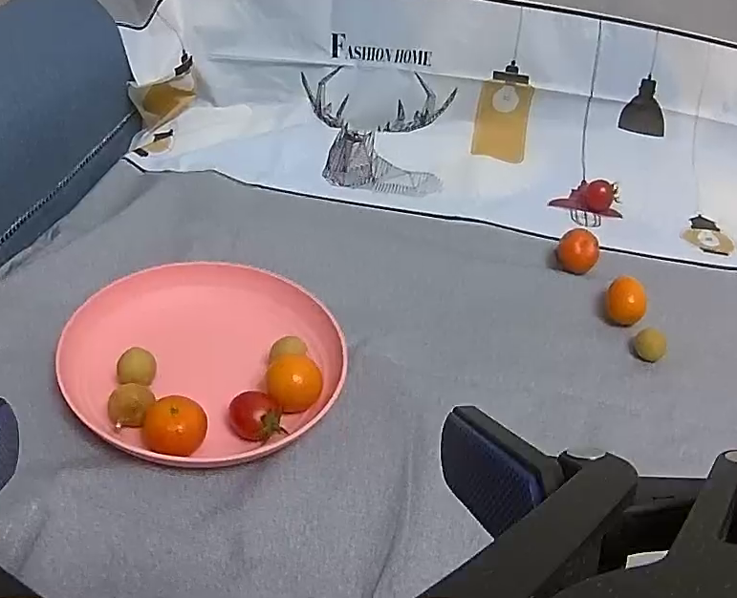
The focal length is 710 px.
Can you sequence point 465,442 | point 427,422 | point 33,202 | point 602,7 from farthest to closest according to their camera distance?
1. point 602,7
2. point 33,202
3. point 427,422
4. point 465,442

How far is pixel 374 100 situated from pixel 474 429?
710 millimetres

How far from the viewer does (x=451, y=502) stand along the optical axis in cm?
42.9

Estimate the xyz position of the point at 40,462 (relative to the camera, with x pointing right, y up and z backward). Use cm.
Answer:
(-20.2, -10.7, -40.9)

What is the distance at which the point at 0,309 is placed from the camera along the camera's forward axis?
0.504 m

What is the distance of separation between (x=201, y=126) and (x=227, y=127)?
32 millimetres

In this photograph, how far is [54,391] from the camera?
457 millimetres

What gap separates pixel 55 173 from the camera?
0.615 metres

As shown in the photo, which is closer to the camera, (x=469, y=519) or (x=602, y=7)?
(x=469, y=519)

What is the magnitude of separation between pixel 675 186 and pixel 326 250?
0.413 m

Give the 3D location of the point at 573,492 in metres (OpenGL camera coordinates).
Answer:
(0.027, -0.025, -0.087)

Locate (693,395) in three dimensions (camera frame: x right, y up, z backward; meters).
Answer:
(0.258, -0.078, -0.520)

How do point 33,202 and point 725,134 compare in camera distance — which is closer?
point 33,202

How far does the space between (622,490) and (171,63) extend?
743mm

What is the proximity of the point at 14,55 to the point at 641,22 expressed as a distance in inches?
26.32

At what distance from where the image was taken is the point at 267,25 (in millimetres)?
778

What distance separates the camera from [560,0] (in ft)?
2.376

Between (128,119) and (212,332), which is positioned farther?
(128,119)

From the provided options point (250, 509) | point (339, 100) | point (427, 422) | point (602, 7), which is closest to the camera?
point (250, 509)

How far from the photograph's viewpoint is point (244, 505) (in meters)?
0.413

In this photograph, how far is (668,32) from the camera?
731mm

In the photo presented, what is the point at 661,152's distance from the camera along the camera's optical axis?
77.8 cm

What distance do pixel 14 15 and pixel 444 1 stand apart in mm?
466
